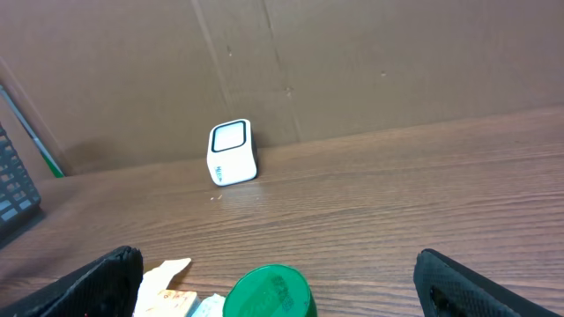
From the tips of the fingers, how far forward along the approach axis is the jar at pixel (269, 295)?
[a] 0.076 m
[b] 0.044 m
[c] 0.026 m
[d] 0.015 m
a

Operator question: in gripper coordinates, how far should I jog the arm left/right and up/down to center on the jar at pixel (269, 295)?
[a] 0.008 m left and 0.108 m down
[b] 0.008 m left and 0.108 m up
a

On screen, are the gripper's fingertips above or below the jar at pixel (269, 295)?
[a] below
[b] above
b

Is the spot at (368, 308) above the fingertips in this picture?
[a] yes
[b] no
b

